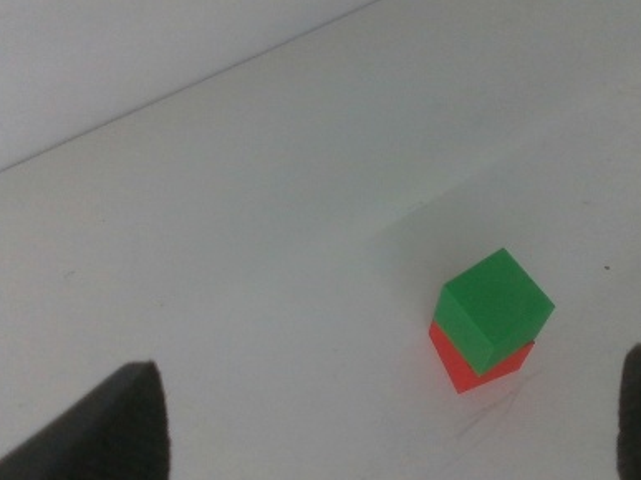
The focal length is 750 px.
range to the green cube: 46cm
